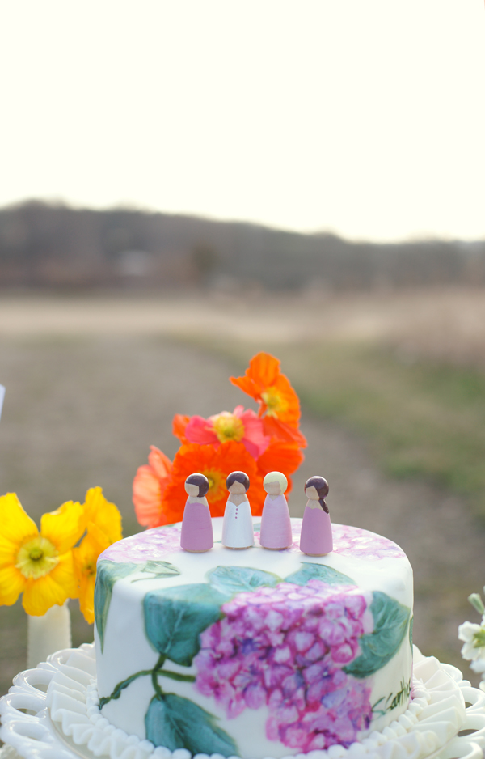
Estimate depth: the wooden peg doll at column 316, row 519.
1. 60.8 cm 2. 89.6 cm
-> 1. 60.8 cm
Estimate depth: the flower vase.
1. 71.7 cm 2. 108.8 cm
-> 1. 71.7 cm
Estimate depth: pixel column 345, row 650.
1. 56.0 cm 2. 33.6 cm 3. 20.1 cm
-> 1. 56.0 cm
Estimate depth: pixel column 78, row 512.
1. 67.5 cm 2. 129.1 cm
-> 1. 67.5 cm
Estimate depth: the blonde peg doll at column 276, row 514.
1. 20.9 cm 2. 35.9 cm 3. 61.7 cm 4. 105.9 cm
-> 3. 61.7 cm
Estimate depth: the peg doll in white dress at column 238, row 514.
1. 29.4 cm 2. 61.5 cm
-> 2. 61.5 cm
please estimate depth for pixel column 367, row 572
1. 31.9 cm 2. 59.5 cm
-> 2. 59.5 cm
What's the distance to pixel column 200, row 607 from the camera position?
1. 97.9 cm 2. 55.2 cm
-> 2. 55.2 cm
